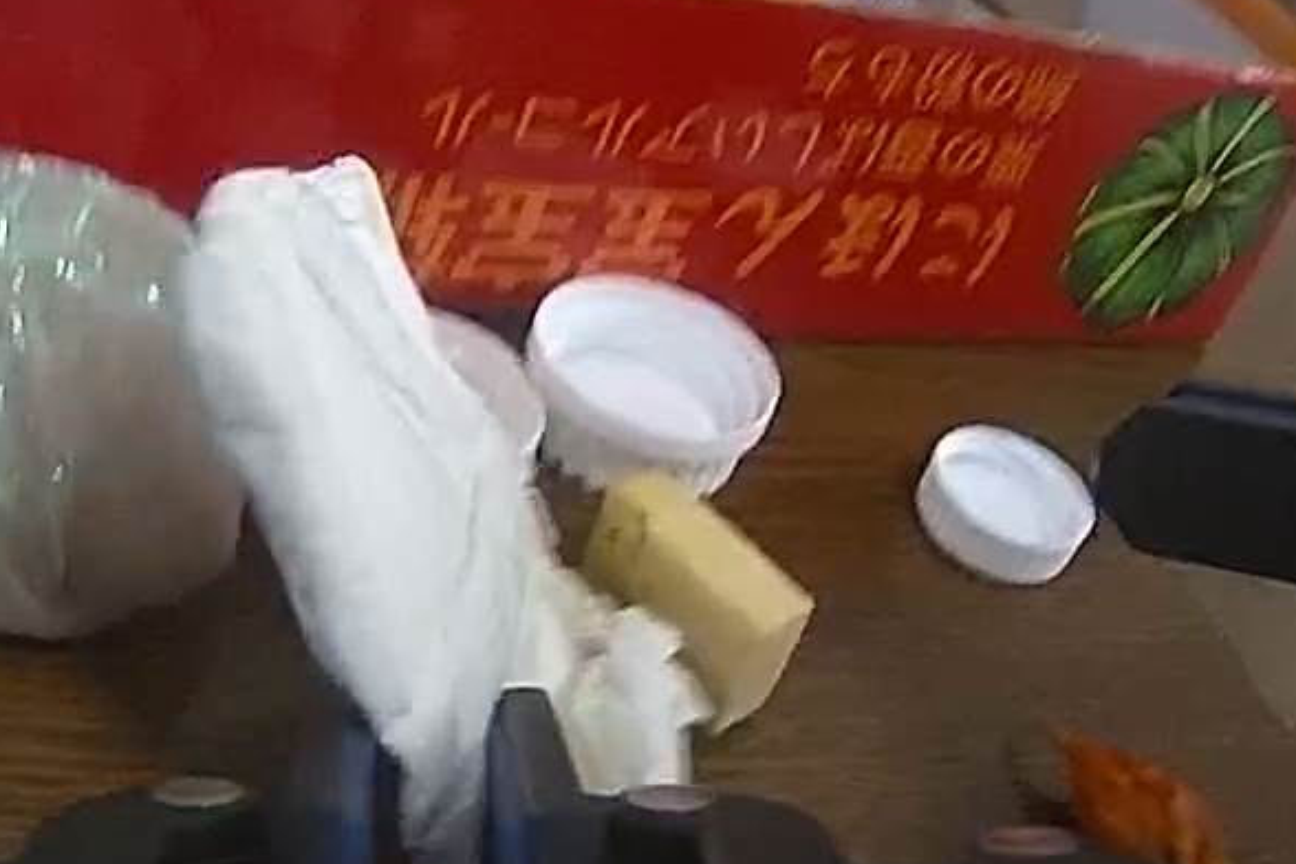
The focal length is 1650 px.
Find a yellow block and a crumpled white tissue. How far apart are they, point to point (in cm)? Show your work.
Yellow block: pixel (706, 580), depth ≈ 21.2 cm
Crumpled white tissue: pixel (386, 437), depth ≈ 14.6 cm
Difference in the image plane ≈ 4.6 cm
Depth difference = 21.2 - 14.6 = 6.6 cm
Straight-line distance = √(difference in the image plane² + depth difference²) = √(4.6² + 6.6²) = 8.0 cm
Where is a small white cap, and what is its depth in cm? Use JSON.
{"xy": [1003, 503], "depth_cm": 26.2}
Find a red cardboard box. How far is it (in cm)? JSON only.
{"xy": [452, 128], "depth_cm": 24.7}
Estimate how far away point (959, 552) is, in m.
0.26
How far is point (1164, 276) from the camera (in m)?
0.32
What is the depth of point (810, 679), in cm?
23.2
